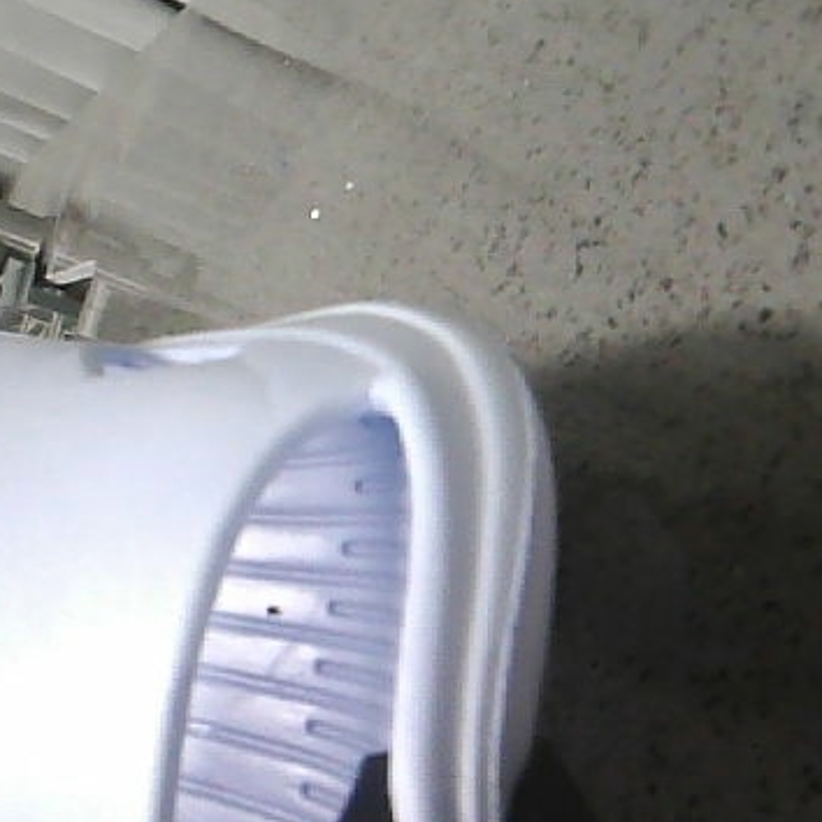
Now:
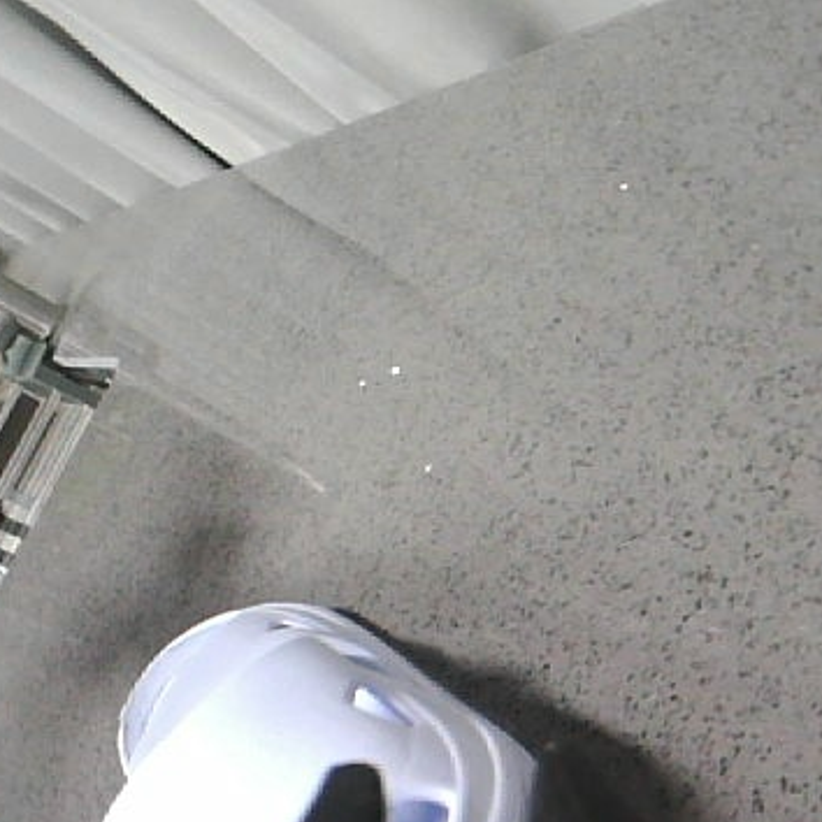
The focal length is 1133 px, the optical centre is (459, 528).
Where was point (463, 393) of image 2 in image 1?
[428, 189]
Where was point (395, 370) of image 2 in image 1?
[350, 184]
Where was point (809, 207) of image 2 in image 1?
out of view
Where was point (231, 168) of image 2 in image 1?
[184, 8]
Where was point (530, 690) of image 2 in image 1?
hidden
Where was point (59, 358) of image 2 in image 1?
[52, 276]
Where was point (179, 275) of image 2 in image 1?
[143, 147]
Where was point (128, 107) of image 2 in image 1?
out of view
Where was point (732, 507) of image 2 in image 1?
out of view
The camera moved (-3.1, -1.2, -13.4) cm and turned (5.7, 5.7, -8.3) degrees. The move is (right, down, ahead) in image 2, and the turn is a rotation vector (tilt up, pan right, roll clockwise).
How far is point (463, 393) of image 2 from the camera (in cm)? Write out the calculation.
Same point in image 1: (428, 189)
Lens distortion: small
With the camera's turn undone = (428, 189) rotated by (-5.7, -5.7, 8.3) degrees = (357, 298)
Disparity in x = 357 - 463 = -106 px
Pixels from centre = 357 - 459 = -102 px
Depth = (focal length * move right - pixels from centre * move ahead) / disparity = (1133 * (-3.1) - (-102) * (-13.4)) / (-106) = (-3512.3 - 1366.8) / (-106) = -4879.1 / (-106) = 46.0 cm
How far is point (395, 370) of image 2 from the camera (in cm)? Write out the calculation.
Same point in image 1: (350, 184)
Lens distortion: small
With the camera's turn undone = (350, 184) rotated by (-5.7, -5.7, 8.3) degrees = (282, 280)
Disparity in x = 282 - 395 = -113 px
Pixels from centre = 282 - 459 = -177 px
Depth = (focal length * move right - pixels from centre * move ahead) / disparity = (1133 * (-3.1) - (-177) * (-13.4)) / (-113) = (-3512.3 - 2371.8) / (-113) = -5884.1 / (-113) = 52.1 cm
